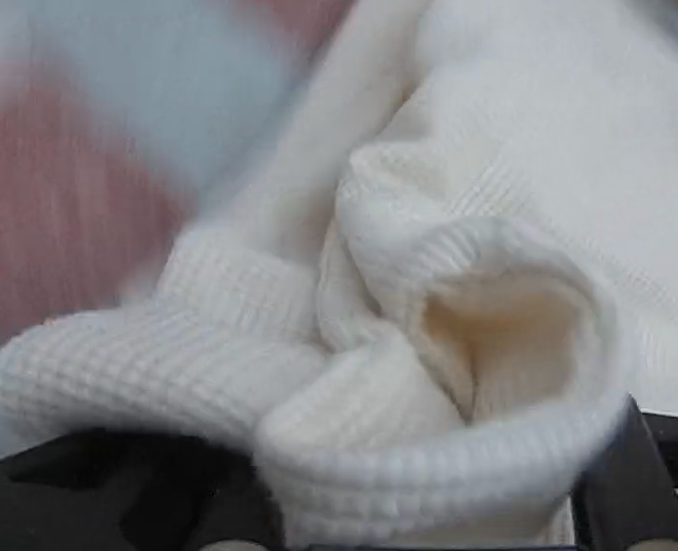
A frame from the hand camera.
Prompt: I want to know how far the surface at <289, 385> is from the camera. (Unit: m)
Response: Roughly 0.093 meters

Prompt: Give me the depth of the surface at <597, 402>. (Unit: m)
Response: Roughly 0.086 meters

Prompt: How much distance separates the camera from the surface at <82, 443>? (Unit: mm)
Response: Roughly 91 millimeters

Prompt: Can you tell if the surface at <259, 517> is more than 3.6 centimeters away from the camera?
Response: Yes

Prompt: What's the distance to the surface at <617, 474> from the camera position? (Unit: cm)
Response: Roughly 7.7 centimeters

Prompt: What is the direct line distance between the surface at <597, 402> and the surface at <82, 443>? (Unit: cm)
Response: Roughly 6.7 centimeters

